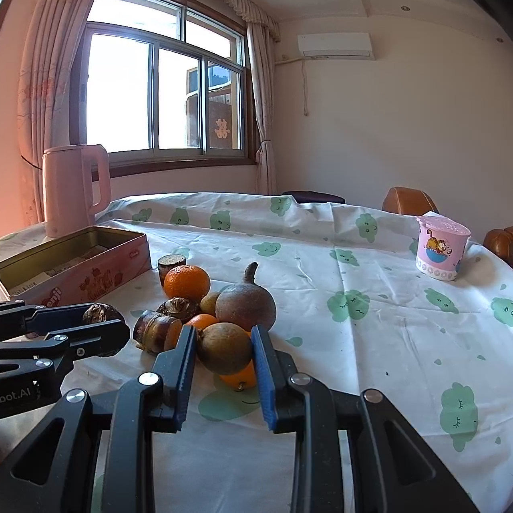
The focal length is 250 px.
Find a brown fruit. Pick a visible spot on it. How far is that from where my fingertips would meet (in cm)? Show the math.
Where the fingertips would meet: pixel (223, 336), depth ~ 12.9 cm
Brown fruit: pixel (224, 348), depth ~ 10.4 cm
Forward = object depth - fingertip depth = 10.4 - 12.9 = -2.5 cm
Right of the fingertips ~ 0.0 cm
Down from the fingertips ~ -0.2 cm
Distance = sqrt(forward**2 + right**2 + down**2) = sqrt((-2.5)**2 + 0.0**2 + (-0.2)**2) = 2.5 cm
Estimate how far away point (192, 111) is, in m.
1.696
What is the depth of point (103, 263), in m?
0.259
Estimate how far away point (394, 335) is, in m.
0.184
